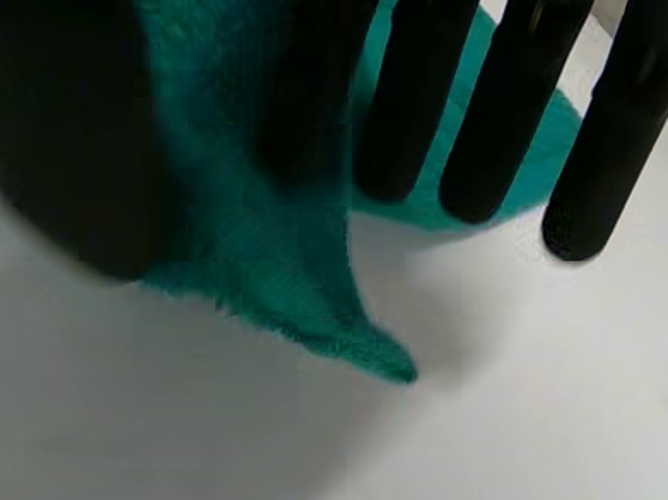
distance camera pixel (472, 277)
202 millimetres
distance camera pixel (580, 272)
241 millimetres
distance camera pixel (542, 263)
228 millimetres
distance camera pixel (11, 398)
121 millimetres
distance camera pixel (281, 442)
141 millimetres
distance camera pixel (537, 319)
210 millimetres
